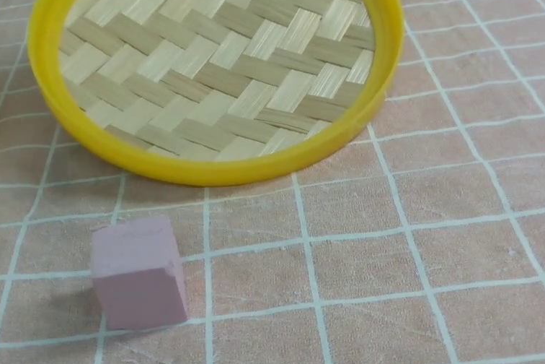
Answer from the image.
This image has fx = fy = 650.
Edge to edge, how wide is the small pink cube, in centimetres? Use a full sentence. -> The real-world width of the small pink cube is close to 3.6cm.
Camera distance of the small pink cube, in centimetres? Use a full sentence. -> The distance from the camera to the small pink cube is 26.3cm.
